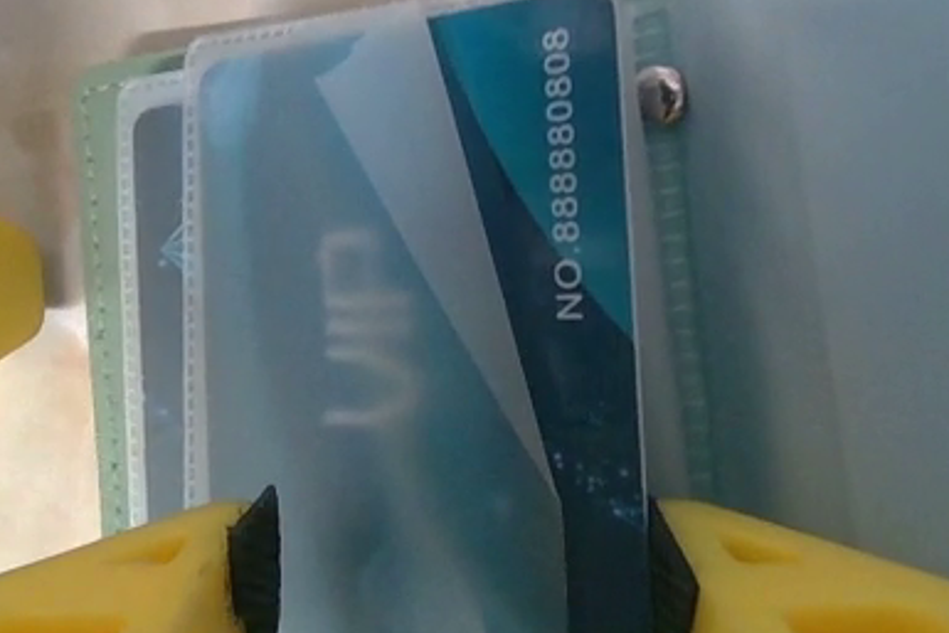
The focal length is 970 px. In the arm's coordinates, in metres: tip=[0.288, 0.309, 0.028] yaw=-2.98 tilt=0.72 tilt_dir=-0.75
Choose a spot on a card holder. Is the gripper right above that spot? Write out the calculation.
Card holder: at (942, 198)
Spot straight below the gripper: (469, 541)
Offset right in the image ~ 0.043 m
Offset up in the image ~ 0.034 m
Image right, in the arm's axes = (cos(yaw), sin(yaw)) = (cos(-2.98), sin(-2.98)) = (-0.987, -0.161)
Image up, in the arm's axes = (-sin(yaw), cos(yaw)) = (0.161, -0.987)
Move = offset right * image right + offset up * image up = 0.043 * (-0.987, -0.161) + 0.034 * (0.161, -0.987) = (-0.037, -0.040) m
Target = tip + move = (0.288, 0.309) + (-0.037, -0.040) = (0.251, 0.269) m
Length of the move = sqrt((-0.037)**2 + (-0.040)**2) = 0.054 m
Lined up (within 0.02 m)? 0.054 >= 0.02, so no
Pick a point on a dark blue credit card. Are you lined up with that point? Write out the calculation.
Dark blue credit card: at (578, 296)
Spot straight below the gripper: (469, 541)
Offset right in the image ~ 0.011 m
Offset up in the image ~ 0.025 m
Image right, in the arm's axes = (cos(yaw), sin(yaw)) = (cos(-2.98), sin(-2.98)) = (-0.987, -0.161)
Image up, in the arm's axes = (-sin(yaw), cos(yaw)) = (0.161, -0.987)
Move = offset right * image right + offset up * image up = 0.011 * (-0.987, -0.161) + 0.025 * (0.161, -0.987) = (-0.007, -0.026) m
Target = tip + move = (0.288, 0.309) + (-0.007, -0.026) = (0.281, 0.283) m
Length of the move = sqrt((-0.007)**2 + (-0.026)**2) = 0.027 m
Lined up (within 0.02 m)? 0.027 >= 0.02, so no
